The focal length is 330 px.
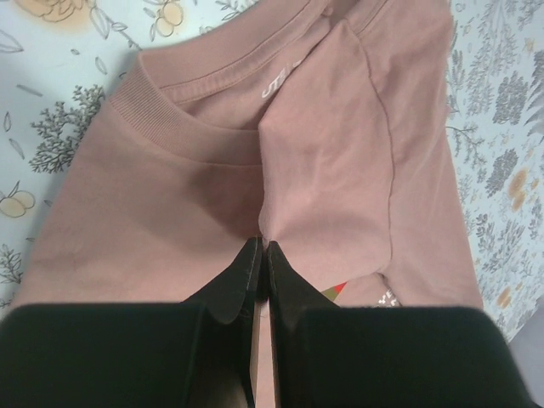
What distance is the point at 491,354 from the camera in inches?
1.19

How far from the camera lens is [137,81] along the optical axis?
152 millimetres

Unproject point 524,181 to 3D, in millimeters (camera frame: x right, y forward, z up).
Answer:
(351, 446, 35)

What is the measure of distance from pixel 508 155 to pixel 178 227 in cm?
39.9

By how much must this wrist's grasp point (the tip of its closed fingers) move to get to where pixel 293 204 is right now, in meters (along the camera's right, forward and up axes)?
(0.019, 0.060, 0.020)

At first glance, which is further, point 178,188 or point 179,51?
point 178,188

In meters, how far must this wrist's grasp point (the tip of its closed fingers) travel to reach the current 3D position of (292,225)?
0.062

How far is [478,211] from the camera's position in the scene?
16.04 inches

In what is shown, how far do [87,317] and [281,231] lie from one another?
0.561 ft

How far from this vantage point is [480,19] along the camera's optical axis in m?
0.274

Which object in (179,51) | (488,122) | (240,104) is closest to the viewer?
(179,51)

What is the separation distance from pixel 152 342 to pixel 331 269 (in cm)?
21.7

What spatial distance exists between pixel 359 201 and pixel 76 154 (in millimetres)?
193

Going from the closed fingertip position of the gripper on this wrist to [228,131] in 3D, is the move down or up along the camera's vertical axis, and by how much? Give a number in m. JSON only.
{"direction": "up", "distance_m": 0.061}

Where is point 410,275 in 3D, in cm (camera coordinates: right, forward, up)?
(15.3, 34.9, -7.2)

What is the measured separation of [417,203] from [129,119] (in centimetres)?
26.0

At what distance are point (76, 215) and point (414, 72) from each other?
22.9 centimetres

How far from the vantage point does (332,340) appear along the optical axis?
0.102 feet

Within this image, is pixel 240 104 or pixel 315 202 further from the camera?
pixel 315 202

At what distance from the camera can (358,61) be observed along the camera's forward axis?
21.4cm

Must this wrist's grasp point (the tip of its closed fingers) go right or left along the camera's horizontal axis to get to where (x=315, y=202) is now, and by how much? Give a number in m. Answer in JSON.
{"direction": "right", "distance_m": 0.036}

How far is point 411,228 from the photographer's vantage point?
1.052 feet

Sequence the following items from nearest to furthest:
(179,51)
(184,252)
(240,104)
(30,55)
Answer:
(30,55)
(179,51)
(240,104)
(184,252)

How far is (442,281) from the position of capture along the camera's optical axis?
0.384 metres

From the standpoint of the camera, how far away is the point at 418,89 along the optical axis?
9.27 inches

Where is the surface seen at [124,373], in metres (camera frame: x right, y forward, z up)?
(-0.012, 0.029, -0.015)

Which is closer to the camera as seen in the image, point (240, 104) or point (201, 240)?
point (240, 104)
